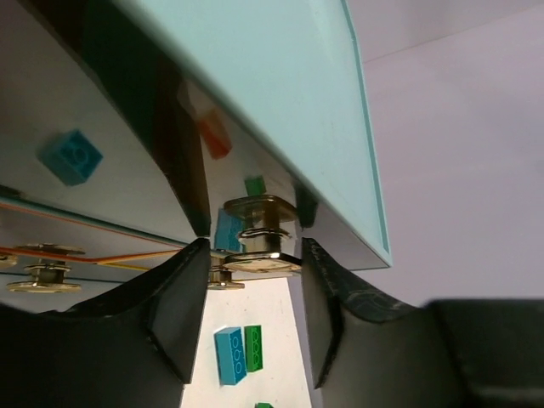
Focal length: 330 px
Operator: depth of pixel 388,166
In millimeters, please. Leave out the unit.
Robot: 654
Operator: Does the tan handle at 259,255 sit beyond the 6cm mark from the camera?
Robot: Yes
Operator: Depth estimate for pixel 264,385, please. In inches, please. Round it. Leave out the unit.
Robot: 21
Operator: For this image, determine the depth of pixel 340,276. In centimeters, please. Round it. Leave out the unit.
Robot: 10
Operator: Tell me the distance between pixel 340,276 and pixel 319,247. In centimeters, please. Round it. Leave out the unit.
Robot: 3
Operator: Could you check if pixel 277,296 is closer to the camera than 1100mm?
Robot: Yes
